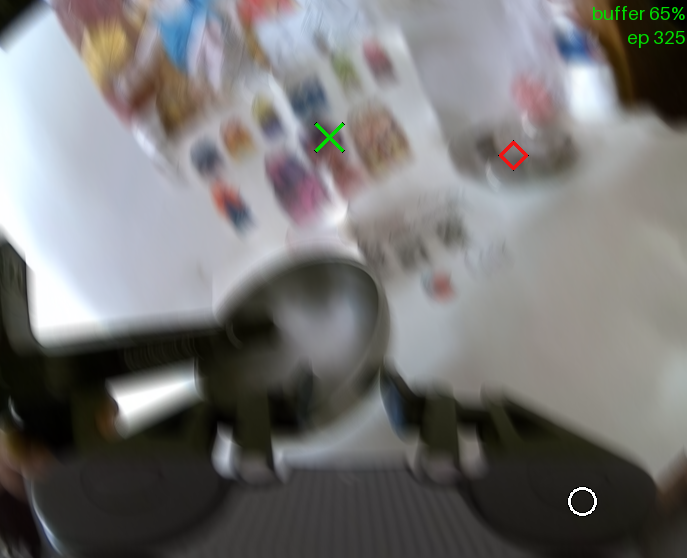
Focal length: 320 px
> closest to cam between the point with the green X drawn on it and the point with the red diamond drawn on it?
point with the red diamond drawn on it
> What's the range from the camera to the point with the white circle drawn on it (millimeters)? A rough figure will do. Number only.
36
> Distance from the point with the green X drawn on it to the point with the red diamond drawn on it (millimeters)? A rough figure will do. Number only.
260
